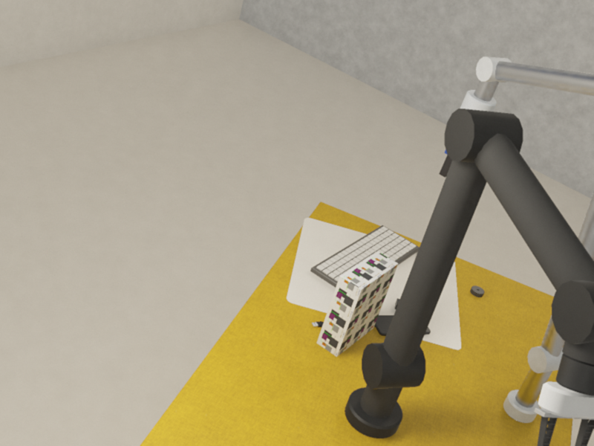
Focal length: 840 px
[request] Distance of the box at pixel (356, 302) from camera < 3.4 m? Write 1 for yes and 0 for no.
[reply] 1
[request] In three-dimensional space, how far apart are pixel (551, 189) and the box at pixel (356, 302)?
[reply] Roughly 3.56 m.
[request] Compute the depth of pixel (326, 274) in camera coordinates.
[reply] 2.11 m from the camera.
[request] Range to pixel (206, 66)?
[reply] Depth: 5.29 m.
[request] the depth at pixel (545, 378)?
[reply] The camera is 1.80 m from pixel (545, 378).
